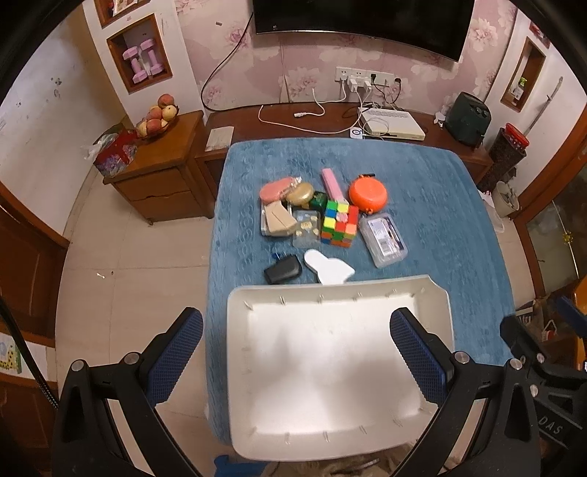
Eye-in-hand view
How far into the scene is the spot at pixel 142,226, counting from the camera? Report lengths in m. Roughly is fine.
1.19
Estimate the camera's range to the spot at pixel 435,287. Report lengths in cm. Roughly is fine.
29
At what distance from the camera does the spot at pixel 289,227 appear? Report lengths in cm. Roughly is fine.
36
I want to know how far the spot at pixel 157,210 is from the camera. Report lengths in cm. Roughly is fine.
108
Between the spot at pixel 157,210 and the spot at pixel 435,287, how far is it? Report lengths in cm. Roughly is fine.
129
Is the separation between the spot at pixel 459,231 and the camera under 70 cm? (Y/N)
Y
